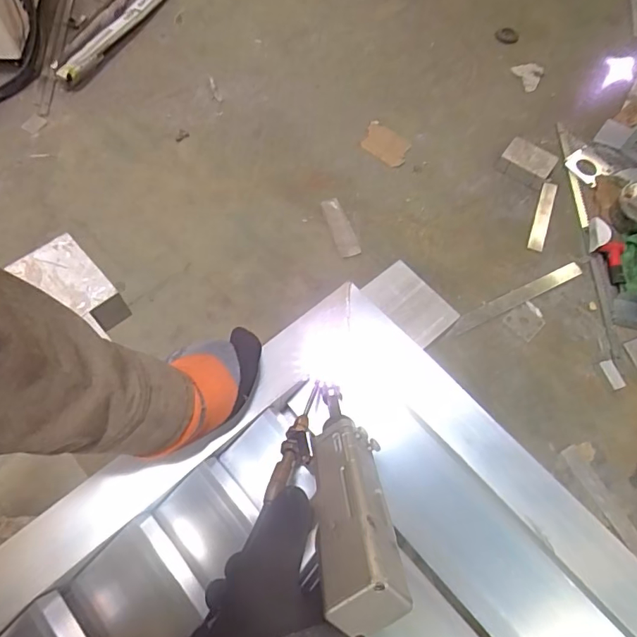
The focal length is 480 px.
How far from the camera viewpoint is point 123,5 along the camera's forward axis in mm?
1815

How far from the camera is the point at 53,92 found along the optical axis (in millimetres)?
1701

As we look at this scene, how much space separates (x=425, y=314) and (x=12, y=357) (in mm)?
406

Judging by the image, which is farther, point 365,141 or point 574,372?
point 365,141

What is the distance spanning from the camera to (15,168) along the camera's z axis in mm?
1552

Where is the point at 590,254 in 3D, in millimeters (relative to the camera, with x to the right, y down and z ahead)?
(844, -198, 1492)

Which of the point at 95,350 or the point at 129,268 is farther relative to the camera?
the point at 129,268

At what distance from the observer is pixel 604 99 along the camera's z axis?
1731 millimetres

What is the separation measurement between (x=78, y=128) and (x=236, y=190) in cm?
59.7

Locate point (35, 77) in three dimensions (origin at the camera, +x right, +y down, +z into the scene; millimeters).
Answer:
(-1003, -855, 1706)

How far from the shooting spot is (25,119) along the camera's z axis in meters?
1.65

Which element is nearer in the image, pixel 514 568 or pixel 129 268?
pixel 514 568

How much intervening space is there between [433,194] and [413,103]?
0.38 meters

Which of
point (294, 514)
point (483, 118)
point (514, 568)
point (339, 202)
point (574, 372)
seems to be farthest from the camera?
point (483, 118)

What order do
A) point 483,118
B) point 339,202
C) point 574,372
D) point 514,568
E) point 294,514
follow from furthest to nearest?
point 483,118 > point 339,202 > point 574,372 > point 514,568 > point 294,514

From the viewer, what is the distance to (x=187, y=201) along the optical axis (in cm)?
158.8

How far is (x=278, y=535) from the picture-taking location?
0.980 ft

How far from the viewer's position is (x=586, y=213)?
1560 mm

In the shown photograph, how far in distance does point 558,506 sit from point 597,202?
1459mm

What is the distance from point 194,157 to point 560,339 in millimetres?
1292

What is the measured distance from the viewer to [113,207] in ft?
5.09

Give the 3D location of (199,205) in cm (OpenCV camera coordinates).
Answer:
(-39.2, -37.3, 158.9)

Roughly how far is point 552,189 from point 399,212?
52.9 centimetres
